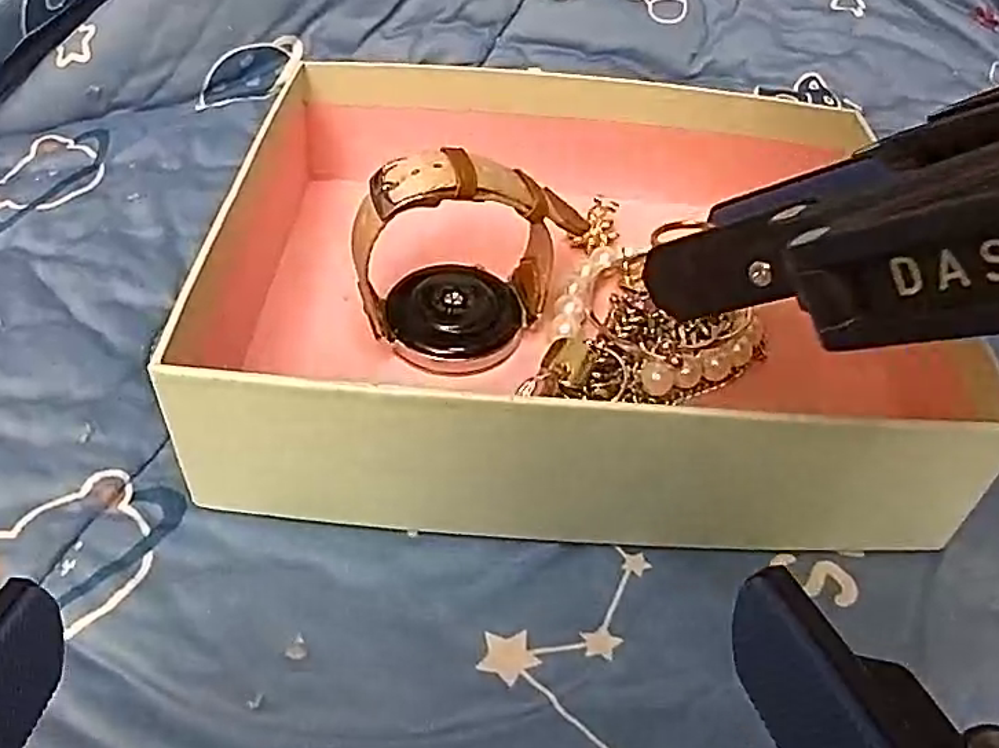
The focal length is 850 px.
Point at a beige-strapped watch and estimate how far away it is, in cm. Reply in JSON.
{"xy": [452, 314], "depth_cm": 24.1}
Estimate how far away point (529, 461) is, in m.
0.175
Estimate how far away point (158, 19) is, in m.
0.328
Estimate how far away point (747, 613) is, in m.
0.106
